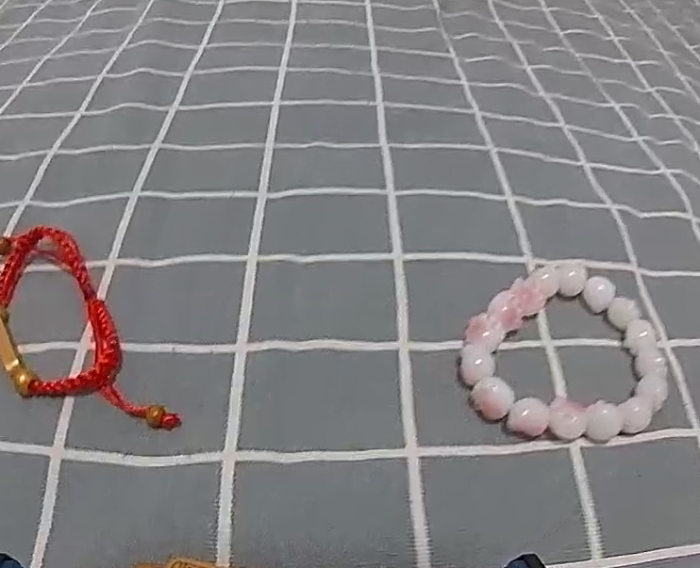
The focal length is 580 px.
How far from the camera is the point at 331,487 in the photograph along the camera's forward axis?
142 mm

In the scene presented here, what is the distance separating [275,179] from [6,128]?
0.488 feet

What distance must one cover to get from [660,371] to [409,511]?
0.311 ft

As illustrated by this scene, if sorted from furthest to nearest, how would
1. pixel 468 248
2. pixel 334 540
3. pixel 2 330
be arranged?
1. pixel 468 248
2. pixel 2 330
3. pixel 334 540

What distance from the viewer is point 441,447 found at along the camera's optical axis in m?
0.15

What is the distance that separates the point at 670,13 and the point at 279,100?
1.499ft

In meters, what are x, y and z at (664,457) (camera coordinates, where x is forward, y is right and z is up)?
(0.156, 0.099, -0.048)

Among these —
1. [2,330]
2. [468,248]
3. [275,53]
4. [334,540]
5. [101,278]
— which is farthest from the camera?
[275,53]

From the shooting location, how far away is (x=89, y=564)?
0.393ft

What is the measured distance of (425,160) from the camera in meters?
0.25

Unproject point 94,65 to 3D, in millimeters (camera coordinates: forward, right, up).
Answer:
(297, -139, 133)

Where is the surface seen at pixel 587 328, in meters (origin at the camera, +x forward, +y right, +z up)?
(0.188, 0.081, -0.012)

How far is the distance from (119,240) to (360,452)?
11.6cm

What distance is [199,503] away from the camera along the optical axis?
0.444 feet

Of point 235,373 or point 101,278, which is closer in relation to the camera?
point 235,373

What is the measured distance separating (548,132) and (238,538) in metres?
0.24

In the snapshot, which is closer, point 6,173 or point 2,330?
point 2,330

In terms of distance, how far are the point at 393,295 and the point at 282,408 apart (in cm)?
5.5

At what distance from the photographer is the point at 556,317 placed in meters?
0.19

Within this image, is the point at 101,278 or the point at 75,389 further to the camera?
the point at 101,278

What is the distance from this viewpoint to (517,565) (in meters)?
0.10

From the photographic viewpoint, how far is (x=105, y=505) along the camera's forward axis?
13.2 centimetres

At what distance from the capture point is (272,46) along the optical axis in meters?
0.32
